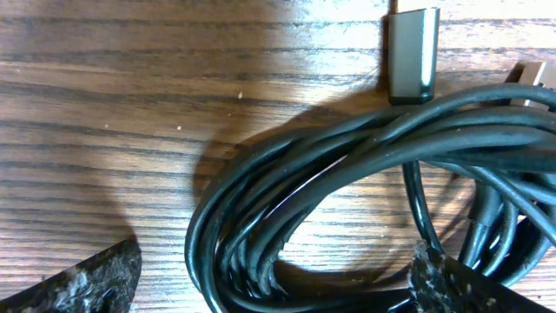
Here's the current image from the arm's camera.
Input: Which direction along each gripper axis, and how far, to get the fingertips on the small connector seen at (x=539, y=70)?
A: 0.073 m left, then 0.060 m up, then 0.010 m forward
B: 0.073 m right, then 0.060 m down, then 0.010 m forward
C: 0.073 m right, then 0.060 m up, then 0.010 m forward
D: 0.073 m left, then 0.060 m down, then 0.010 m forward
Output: C
